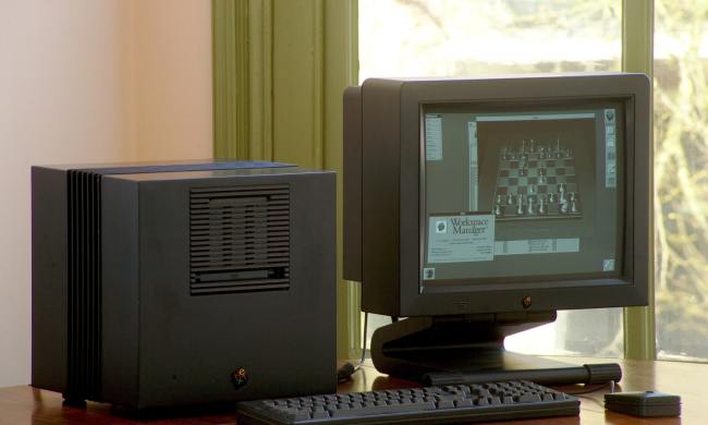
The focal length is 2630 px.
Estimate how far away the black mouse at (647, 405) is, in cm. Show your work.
Opposite edges: (604, 404), (681, 404)
Physical size ≈ 10.1 cm
Size in pixels = 681 − 604 = 77 px
Distance = focal length × physical size ÷ size in pixels = 2630 × 10.1 ÷ 77 = 345.0 cm
